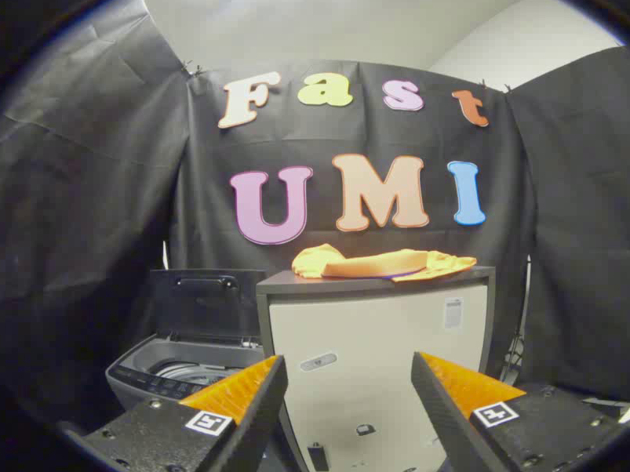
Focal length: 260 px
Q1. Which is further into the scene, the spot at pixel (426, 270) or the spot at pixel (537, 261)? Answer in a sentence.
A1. The spot at pixel (537, 261) is the more distant one.

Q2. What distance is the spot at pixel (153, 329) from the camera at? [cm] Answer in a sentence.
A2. The camera is 66.9cm from the spot at pixel (153, 329).

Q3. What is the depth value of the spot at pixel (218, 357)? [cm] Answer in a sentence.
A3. It's about 55.4cm away.

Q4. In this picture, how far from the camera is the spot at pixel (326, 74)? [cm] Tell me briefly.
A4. 94.7cm from the camera.

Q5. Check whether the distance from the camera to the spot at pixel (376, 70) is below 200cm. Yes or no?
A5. yes

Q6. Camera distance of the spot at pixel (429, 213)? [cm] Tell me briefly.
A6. Depth: 86.0cm.

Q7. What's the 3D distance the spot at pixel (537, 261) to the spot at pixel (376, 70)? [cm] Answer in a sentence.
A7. My estimate is 127.1cm.

